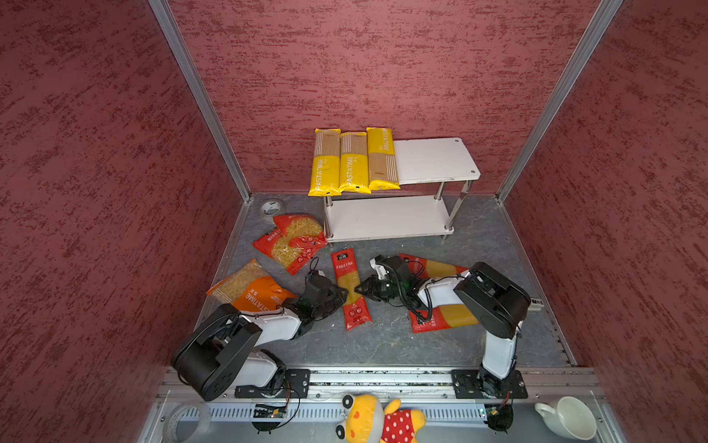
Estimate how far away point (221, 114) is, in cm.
96.9
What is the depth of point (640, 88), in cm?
65.0
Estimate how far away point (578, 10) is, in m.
0.734
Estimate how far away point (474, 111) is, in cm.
95.0
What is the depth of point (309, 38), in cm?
77.4
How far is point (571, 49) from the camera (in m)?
0.808
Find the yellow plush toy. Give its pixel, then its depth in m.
(365, 419), 0.642 m
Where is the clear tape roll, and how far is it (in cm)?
(185, 421), 70.0 cm
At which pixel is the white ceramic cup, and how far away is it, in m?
(569, 418), 0.699 m
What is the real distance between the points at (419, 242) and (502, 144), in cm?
51.4
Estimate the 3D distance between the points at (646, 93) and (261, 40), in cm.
100.7
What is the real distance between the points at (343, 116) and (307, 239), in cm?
46.1
